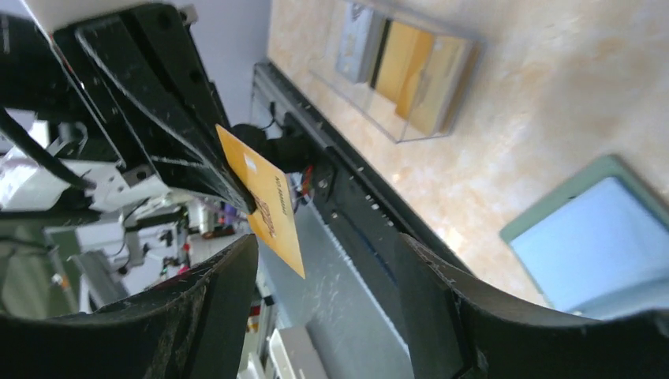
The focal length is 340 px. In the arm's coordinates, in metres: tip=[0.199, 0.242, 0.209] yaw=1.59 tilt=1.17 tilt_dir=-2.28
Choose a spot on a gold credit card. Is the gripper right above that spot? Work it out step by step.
Gold credit card: at (261, 177)
Spot straight below the gripper: (560, 194)
Offset right in the picture ≈ -0.028 m
Offset up in the picture ≈ 0.025 m
Picture right, in the arm's axes = (cos(yaw), sin(yaw)) = (cos(1.59), sin(1.59)) = (-0.019, 1.000)
Picture up, in the arm's axes = (-sin(yaw), cos(yaw)) = (-1.000, -0.019)
Move = offset right × picture right + offset up × picture up = -0.028 × (-0.019, 1.000) + 0.025 × (-1.000, -0.019) = (-0.024, -0.028) m
New position = tip + move = (0.199, 0.242) + (-0.024, -0.028) = (0.175, 0.214) m
Distance to move = √((-0.024)² + (-0.028)²) = 0.037 m
Lined up (within 0.02 m)? 0.037 ≥ 0.02, so no
